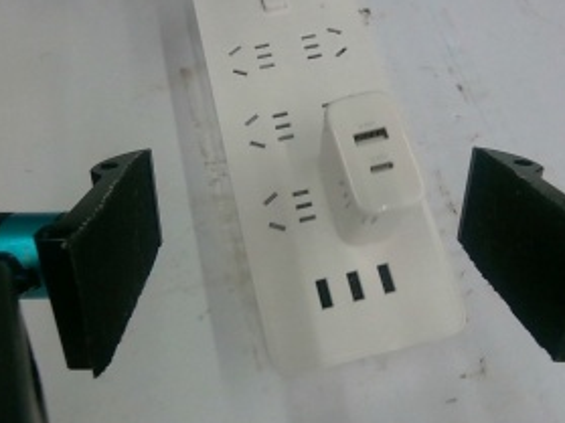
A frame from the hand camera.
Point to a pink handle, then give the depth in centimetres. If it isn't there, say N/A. N/A
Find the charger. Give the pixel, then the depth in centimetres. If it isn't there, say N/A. (371, 166), 15.5 centimetres
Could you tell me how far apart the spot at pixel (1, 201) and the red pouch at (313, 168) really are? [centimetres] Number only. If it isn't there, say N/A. N/A
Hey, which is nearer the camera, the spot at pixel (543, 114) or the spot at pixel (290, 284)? spot at pixel (290, 284)
